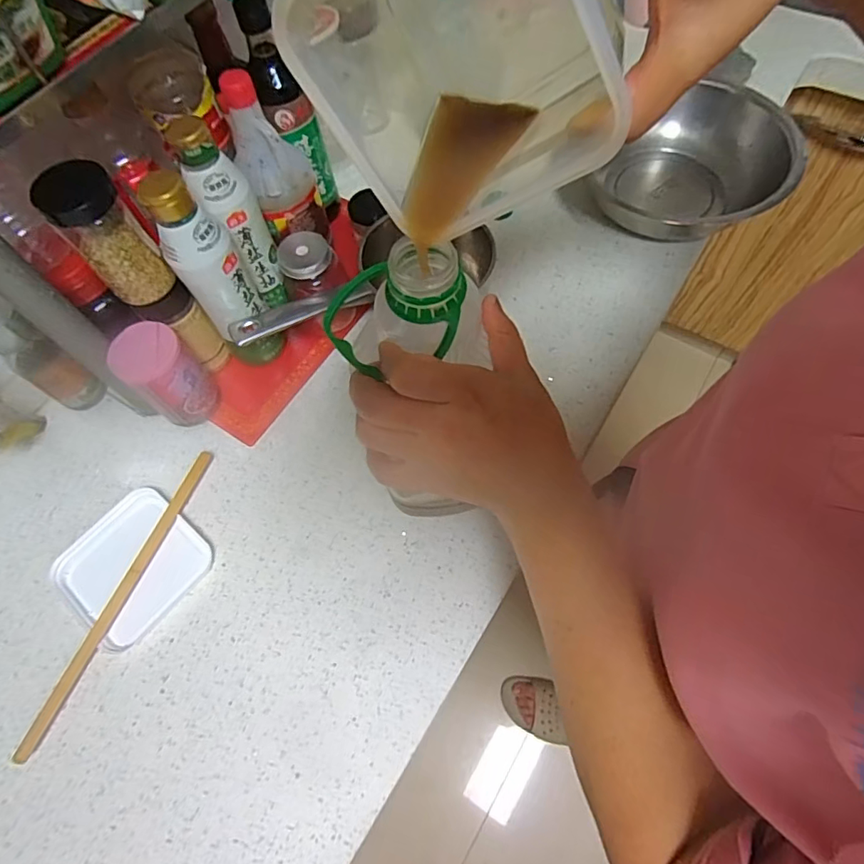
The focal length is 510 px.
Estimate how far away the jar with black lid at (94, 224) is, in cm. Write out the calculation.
Endpoints: (48, 167), (167, 295)
Real span ≈ 14.9 cm
Span in the image = √((167 - 48)² + (295 - 167)²) = 175 px
Distance = focal length · real span / span in the image = 510 · 14.9 / 175 = 43.4 cm
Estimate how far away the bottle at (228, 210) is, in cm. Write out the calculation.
Endpoints: (170, 121), (288, 298)
Real span ≈ 21.2 cm
Span in the image = √((288 - 170)² + (298 - 121)²) = 213 px
Distance = focal length · real span / span in the image = 510 · 21.2 / 213 = 50.8 cm
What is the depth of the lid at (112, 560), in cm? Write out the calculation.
Endpoints: (80, 616), (185, 518)
Real span ≈ 14.2 cm
Span in the image = √((185 - 80)² + (616 - 518)²) = 144 px
Distance = focal length · real span / span in the image = 510 · 14.2 / 144 = 50.3 cm
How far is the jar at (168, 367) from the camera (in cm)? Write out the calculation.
Endpoints: (121, 331), (209, 419)
Real span ≈ 12.9 cm
Span in the image = √((209 - 121)² + (419 - 331)²) = 124 px
Distance = focal length · real span / span in the image = 510 · 12.9 / 124 = 53.1 cm
